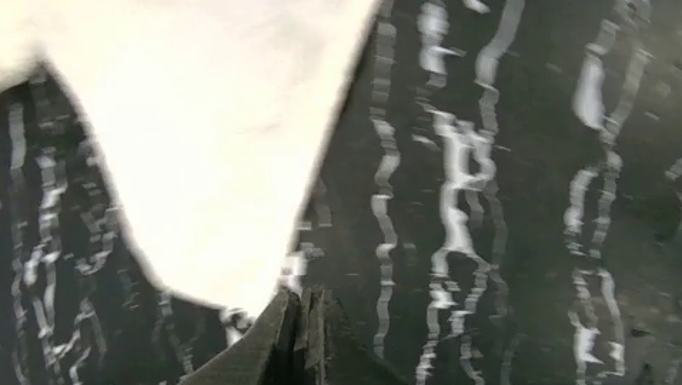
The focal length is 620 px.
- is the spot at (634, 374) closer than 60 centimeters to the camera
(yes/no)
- Yes
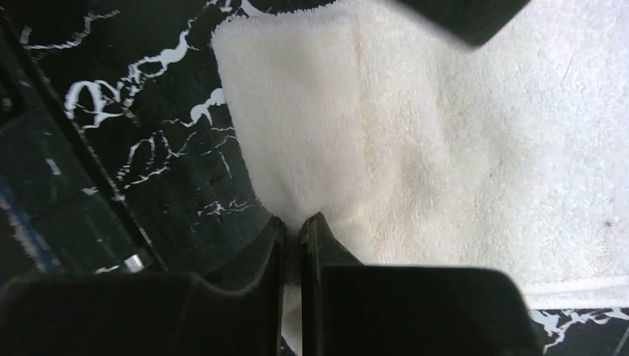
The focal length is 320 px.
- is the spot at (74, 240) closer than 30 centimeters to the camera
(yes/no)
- Yes
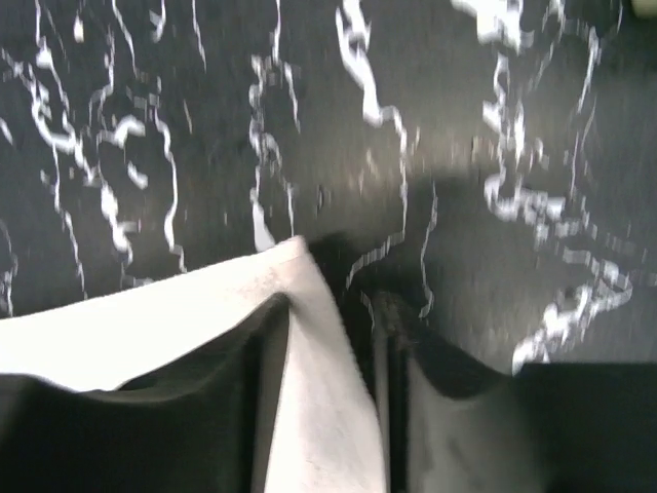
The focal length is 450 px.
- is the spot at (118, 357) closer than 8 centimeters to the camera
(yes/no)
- No
